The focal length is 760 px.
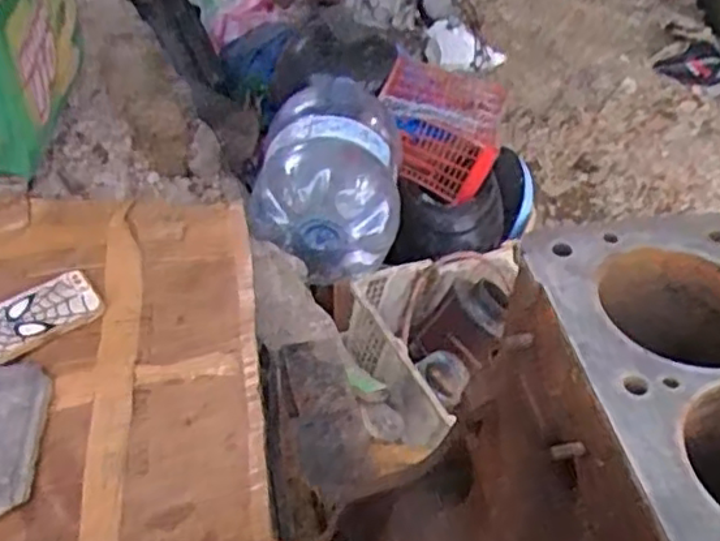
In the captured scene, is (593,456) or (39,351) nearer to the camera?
(593,456)

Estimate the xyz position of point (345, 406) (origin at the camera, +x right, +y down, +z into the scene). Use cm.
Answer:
(-1.7, 15.9, 89.0)

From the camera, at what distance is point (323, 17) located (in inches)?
57.66

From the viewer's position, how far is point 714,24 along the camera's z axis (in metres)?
2.594

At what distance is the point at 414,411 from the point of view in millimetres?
1186

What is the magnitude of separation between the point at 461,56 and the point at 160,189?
4.108 feet

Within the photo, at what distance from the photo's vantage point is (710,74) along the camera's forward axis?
2557 mm

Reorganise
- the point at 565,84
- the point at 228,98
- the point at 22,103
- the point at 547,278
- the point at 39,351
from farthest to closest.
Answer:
the point at 565,84
the point at 228,98
the point at 22,103
the point at 39,351
the point at 547,278

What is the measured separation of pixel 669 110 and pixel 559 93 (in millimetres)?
355

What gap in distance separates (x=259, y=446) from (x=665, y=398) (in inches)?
19.57

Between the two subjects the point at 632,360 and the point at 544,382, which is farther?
the point at 544,382

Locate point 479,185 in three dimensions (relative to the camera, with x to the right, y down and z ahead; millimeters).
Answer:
(224, -158, 1423)

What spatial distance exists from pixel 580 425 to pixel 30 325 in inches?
27.67

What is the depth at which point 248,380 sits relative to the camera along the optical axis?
2.598 ft

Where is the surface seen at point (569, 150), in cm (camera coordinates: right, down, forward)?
(63.7, -36.3, 230.7)

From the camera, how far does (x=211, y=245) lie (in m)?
0.960

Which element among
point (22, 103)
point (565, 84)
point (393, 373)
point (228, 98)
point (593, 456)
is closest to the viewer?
point (593, 456)

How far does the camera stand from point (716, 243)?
0.385 meters

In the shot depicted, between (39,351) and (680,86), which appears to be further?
(680,86)

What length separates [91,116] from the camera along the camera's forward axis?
1.237m

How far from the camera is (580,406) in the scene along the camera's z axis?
12.93 inches

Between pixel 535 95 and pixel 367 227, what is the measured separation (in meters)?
1.517

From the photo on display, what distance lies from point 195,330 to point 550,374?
0.572m
